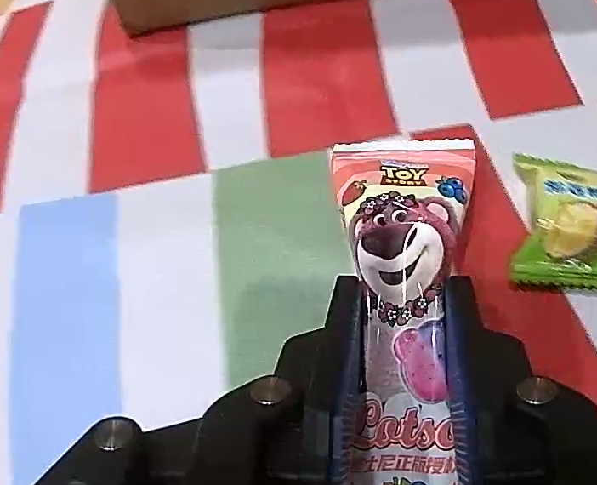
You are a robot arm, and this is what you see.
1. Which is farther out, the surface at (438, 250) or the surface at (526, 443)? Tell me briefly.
Farther: the surface at (438, 250)
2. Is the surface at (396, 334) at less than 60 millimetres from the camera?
Nope.
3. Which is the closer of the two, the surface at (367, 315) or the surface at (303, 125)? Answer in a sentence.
The surface at (367, 315) is in front.
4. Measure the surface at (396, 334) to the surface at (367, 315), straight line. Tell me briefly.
Somewhere around 8 millimetres.
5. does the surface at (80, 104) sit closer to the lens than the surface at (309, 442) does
Nope.
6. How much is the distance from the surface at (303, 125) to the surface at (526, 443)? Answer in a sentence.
It's about 123 millimetres.
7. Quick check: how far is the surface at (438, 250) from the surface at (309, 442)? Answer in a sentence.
It's about 62 millimetres.
